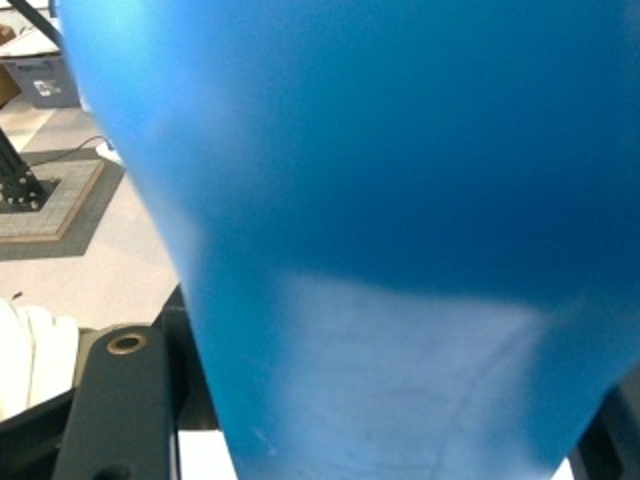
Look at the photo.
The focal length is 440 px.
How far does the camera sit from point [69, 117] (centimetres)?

188.0 centimetres

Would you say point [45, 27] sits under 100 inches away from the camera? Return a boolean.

true

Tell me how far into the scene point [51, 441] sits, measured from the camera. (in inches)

2.6 inches

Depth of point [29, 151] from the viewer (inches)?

66.9 inches

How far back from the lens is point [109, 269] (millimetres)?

1221 millimetres

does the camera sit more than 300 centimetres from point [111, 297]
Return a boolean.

false

